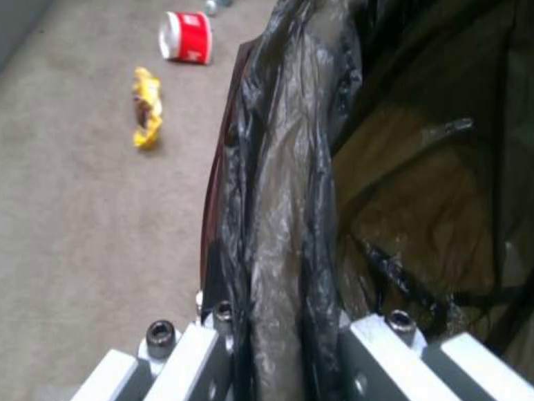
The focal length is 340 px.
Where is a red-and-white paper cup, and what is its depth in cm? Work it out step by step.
Location: (186, 34)
Opposite edges: (159, 38), (211, 38)
Apparent size = 211 - 159 = 52 px
True size ≈ 14.1 cm
Depth = focal length × true size / apparent size = 340 × 14.1 / 52 = 92.2 cm
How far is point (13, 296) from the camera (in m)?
0.458
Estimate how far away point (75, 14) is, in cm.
94.6
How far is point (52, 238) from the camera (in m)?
0.521
